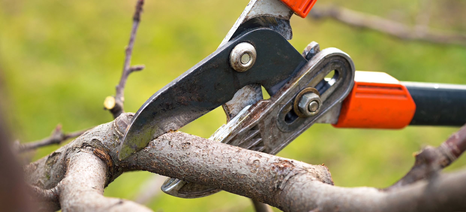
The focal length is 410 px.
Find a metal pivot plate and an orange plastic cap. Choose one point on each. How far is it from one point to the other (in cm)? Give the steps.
Metal pivot plate: at (280, 113), depth ≈ 21.4 cm
Orange plastic cap: at (376, 102), depth ≈ 23.1 cm
Gap across the image ≈ 5.6 cm
Depth gap = 23.1 − 21.4 = 1.7 cm
Distance = √(gap across the image² + depth gap²) = √(5.6² + 1.7²) = 5.9 cm
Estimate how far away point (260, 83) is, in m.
0.21
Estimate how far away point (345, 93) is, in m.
0.23
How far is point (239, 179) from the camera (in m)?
0.18
